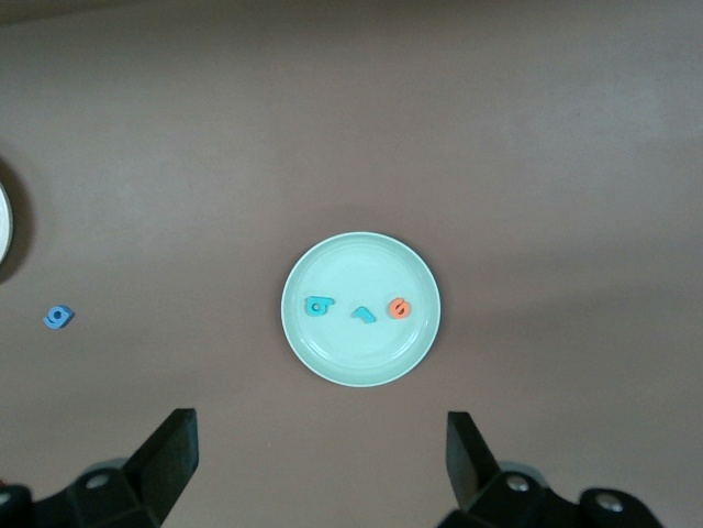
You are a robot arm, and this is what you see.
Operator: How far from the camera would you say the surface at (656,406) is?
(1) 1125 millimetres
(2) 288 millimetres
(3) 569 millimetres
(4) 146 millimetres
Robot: 3
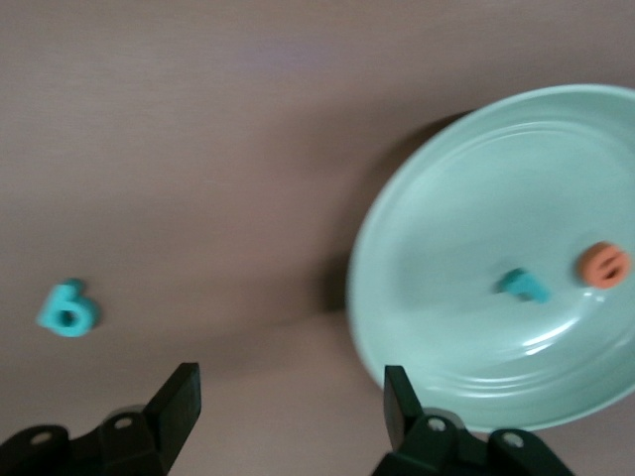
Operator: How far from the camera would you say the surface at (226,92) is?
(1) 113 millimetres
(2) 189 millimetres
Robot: 2
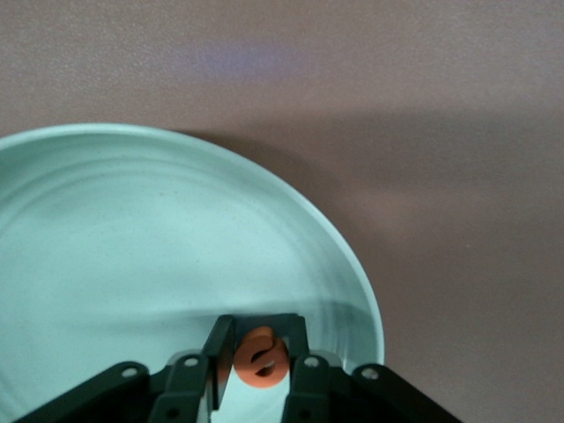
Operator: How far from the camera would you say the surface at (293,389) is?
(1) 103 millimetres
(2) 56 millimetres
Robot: 1
